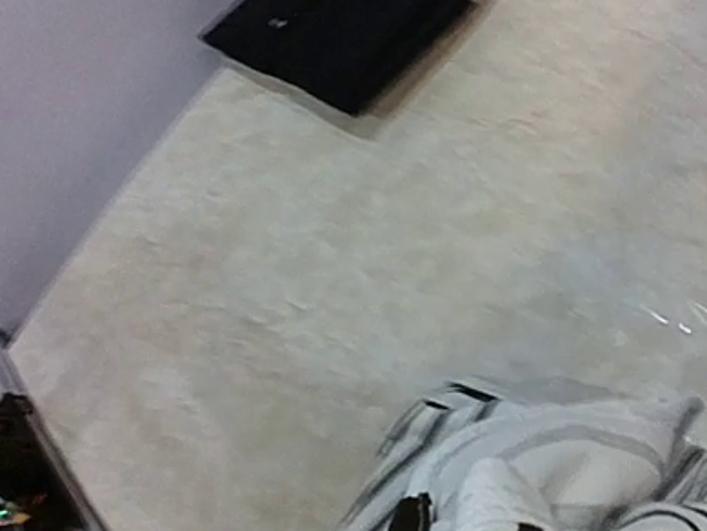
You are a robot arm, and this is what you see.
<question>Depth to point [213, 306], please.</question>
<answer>Around 0.540 m</answer>
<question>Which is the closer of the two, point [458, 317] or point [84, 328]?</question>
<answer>Point [458, 317]</answer>
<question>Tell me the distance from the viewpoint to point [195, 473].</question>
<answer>Around 0.473 m</answer>
